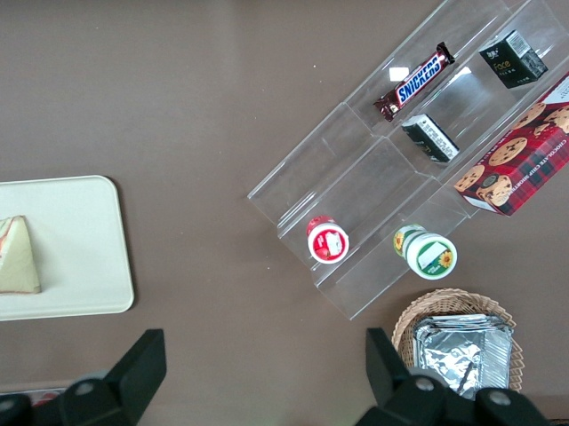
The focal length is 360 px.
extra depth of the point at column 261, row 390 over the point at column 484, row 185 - 25 centimetres.
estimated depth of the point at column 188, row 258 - 64 centimetres.
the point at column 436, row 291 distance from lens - 62 centimetres.
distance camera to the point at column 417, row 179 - 61 centimetres.
